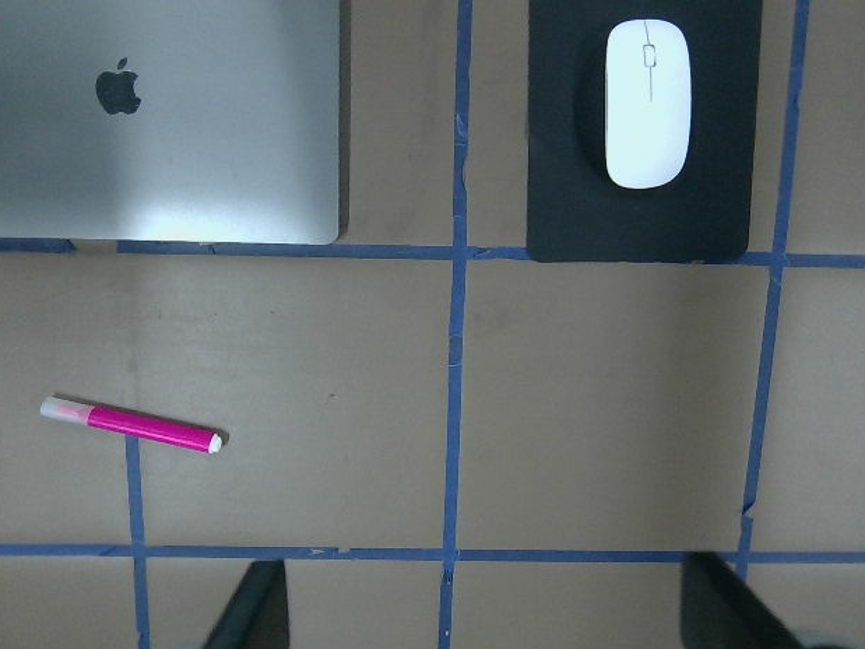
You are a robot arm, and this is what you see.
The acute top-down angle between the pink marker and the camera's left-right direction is 13 degrees.
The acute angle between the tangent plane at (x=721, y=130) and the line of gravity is 90 degrees.
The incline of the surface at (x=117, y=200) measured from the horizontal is 1 degree.
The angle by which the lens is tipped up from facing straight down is 9 degrees.
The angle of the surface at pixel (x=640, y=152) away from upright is 83 degrees.
